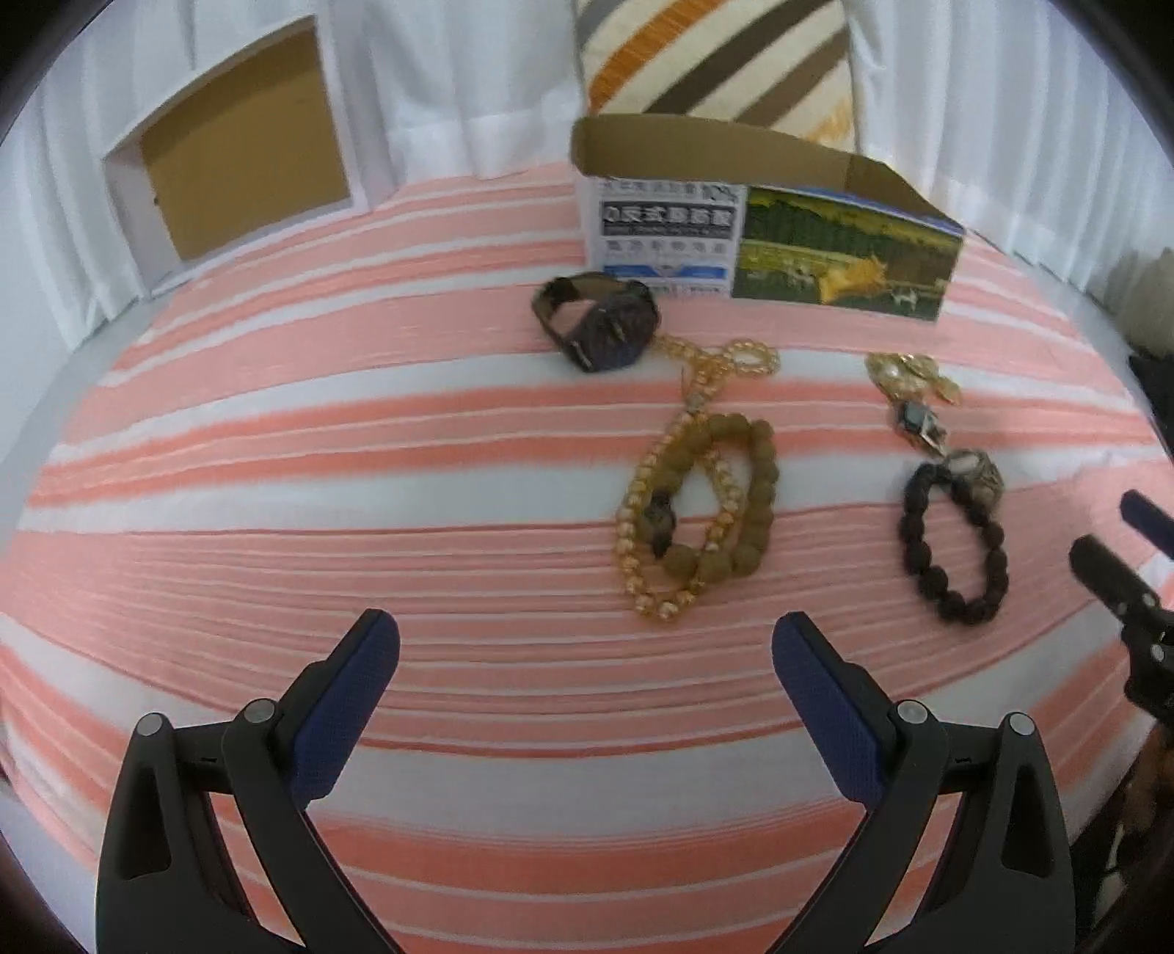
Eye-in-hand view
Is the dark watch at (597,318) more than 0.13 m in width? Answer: No.
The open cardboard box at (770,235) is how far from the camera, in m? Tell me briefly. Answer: 0.220 m or so.
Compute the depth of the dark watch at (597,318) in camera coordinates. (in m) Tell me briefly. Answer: Estimated at 0.193 m.
